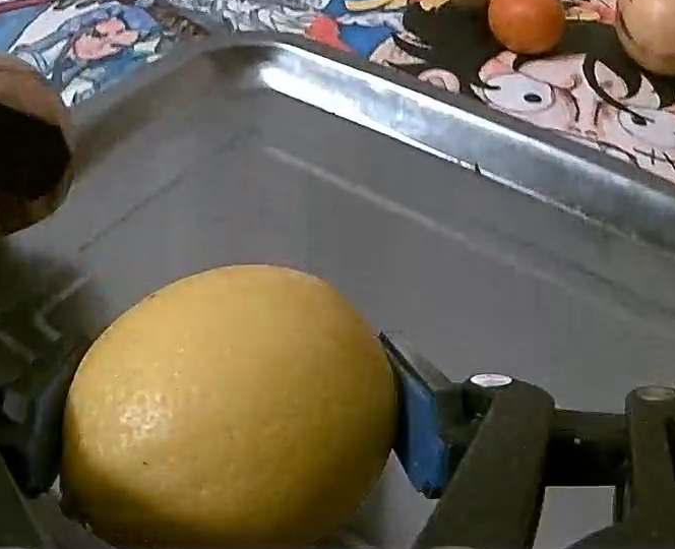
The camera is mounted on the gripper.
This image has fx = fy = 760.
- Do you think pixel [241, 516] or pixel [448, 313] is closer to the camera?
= pixel [241, 516]
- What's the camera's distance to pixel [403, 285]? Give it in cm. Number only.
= 22
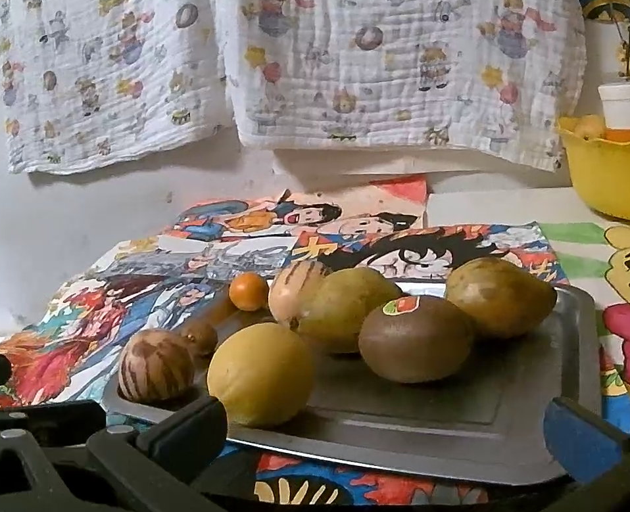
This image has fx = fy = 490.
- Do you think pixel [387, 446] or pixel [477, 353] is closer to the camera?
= pixel [387, 446]
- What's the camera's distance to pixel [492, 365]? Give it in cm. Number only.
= 28
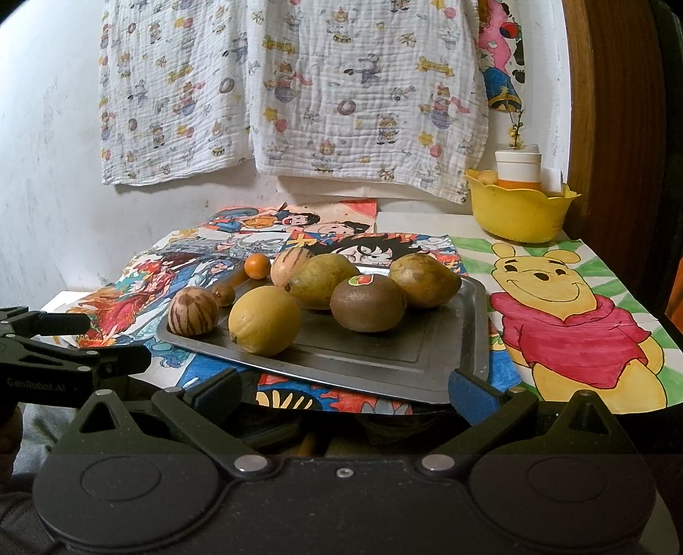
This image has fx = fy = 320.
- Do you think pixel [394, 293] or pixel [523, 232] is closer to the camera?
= pixel [394, 293]
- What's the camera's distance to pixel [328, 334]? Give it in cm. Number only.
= 29
